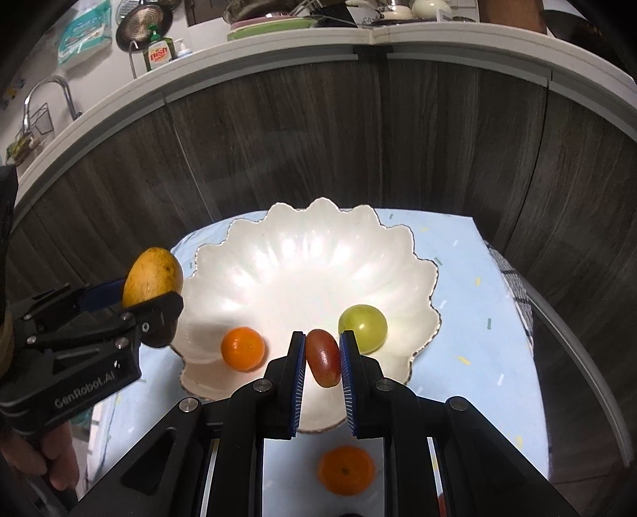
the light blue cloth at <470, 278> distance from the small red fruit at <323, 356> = 26.1cm
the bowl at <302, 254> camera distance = 33.3cm
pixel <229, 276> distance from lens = 30.9cm
